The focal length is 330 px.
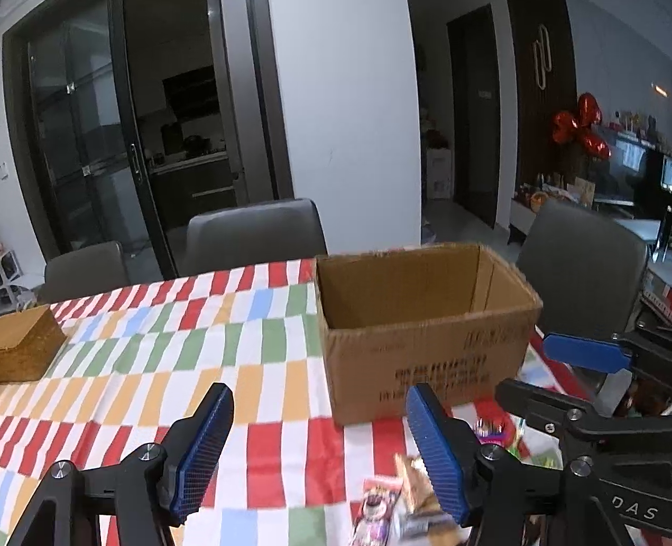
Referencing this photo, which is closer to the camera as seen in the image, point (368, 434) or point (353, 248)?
point (368, 434)

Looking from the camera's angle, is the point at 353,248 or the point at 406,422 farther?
the point at 353,248

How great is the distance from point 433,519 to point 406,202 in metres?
1.431

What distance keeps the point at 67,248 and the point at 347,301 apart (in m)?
1.973

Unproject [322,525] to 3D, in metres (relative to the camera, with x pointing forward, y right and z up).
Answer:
(0.244, -0.010, -0.242)

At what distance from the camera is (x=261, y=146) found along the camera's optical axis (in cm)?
142.6

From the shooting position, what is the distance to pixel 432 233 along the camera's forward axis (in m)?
2.124

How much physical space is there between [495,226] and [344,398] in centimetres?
287.1

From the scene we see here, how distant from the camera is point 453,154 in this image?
3306 mm

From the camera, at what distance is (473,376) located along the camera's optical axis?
0.328 meters

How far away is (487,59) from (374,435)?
3.138 metres

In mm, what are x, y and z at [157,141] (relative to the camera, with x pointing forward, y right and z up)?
(3223, -2079, 1616)

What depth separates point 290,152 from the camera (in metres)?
1.352

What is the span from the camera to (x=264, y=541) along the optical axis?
227 mm

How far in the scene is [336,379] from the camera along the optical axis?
0.997 ft

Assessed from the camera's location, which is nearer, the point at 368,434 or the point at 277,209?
the point at 368,434

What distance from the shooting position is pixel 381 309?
1.461 feet

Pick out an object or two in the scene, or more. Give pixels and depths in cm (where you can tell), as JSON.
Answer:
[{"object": "open cardboard box", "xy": [430, 337], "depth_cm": 28.7}, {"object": "woven box", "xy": [20, 337]}, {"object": "striped tablecloth", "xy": [218, 348], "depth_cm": 49.6}, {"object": "long pink-and-white packet", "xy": [366, 533], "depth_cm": 22.5}]
